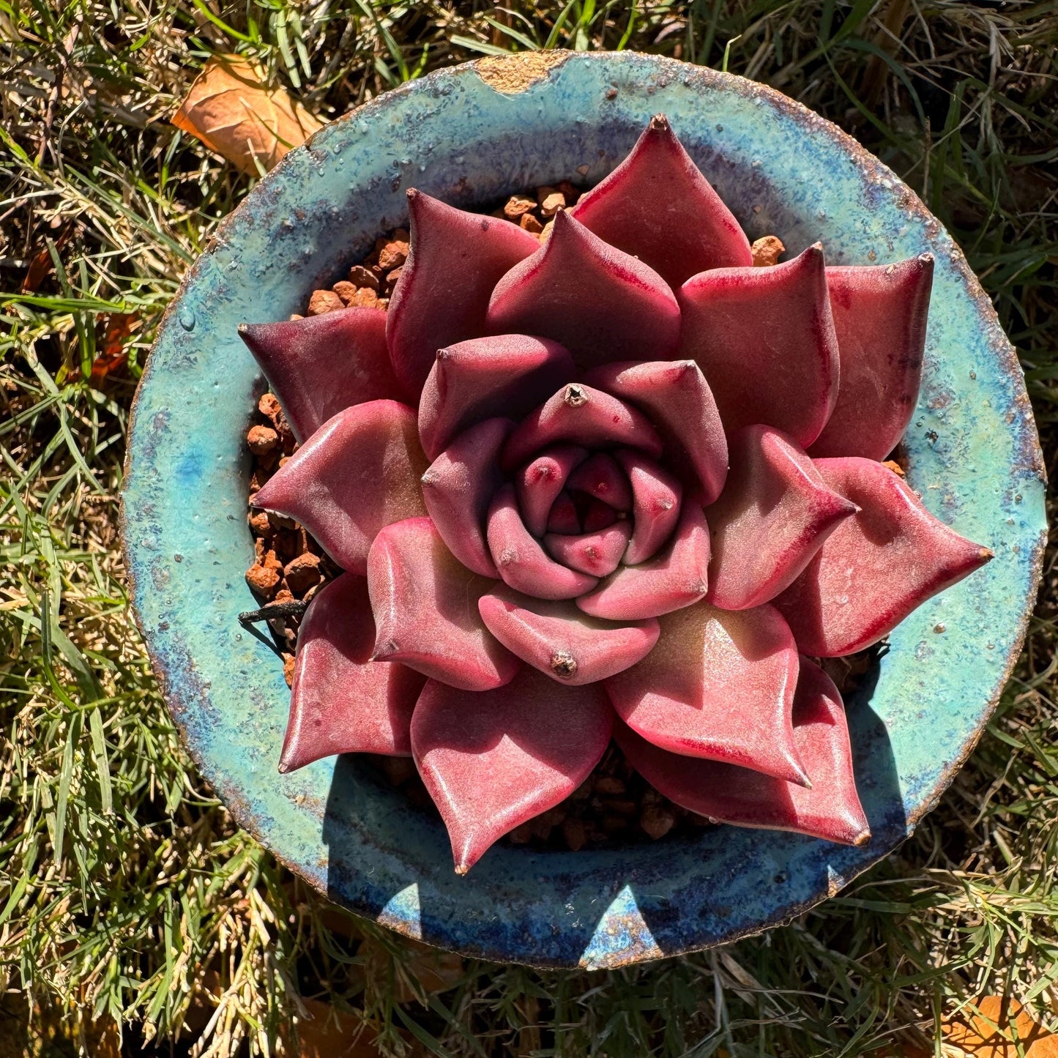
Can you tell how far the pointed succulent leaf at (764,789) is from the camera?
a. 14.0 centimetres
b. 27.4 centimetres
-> b. 27.4 centimetres
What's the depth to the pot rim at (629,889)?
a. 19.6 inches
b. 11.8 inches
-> b. 11.8 inches
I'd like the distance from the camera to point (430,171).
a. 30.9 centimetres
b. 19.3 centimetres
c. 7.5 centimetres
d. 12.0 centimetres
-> a. 30.9 centimetres
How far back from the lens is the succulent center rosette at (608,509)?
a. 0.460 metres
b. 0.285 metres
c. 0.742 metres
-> b. 0.285 metres
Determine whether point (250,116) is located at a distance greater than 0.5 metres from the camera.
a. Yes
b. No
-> b. No
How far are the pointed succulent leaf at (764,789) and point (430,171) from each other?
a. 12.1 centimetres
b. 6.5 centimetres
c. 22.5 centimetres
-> a. 12.1 centimetres
